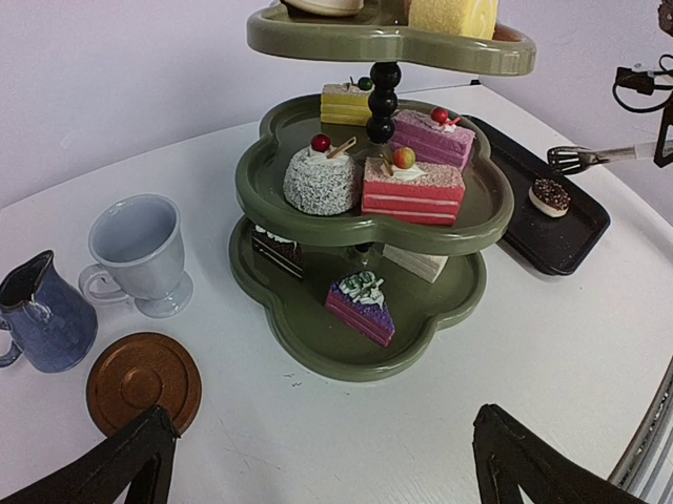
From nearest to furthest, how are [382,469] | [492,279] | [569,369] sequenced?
[382,469] → [569,369] → [492,279]

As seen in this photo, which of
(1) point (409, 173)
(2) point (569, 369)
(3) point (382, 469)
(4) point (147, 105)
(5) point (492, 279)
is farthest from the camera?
(4) point (147, 105)

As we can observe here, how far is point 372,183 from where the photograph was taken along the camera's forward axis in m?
0.22

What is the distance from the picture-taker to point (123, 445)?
66mm

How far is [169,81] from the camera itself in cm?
48.3

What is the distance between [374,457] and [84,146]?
0.58 metres

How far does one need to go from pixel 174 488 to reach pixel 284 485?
0.09m

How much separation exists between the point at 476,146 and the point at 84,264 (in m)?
0.45

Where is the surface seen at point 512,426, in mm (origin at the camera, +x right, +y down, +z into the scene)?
(48, 47, 76)

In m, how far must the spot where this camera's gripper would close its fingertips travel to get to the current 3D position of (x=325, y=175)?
0.17

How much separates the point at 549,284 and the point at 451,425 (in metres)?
0.23

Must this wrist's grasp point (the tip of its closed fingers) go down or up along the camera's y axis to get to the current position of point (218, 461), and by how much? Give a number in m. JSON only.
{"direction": "down", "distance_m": 0.119}

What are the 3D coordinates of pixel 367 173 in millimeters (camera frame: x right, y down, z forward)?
(26, -45, 221)

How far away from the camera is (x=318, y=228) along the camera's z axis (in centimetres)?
21.9

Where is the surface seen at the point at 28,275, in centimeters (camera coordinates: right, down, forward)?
(-26.7, 2.7, 24.4)

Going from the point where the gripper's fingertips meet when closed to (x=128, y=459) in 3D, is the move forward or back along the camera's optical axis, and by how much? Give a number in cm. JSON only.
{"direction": "back", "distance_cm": 2.7}

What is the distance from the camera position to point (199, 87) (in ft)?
1.70

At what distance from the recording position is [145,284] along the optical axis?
27.6cm

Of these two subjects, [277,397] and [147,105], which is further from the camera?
[147,105]

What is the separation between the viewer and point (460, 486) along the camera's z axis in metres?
0.23

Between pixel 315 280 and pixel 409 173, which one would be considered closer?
pixel 409 173

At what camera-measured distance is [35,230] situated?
389 mm

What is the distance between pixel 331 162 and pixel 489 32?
134 mm

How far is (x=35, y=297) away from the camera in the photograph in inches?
9.16

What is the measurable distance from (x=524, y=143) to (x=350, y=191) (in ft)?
1.89

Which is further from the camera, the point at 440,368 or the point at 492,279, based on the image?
the point at 492,279

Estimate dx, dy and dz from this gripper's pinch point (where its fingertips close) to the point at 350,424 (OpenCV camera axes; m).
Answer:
(0.021, 0.095, 0.176)
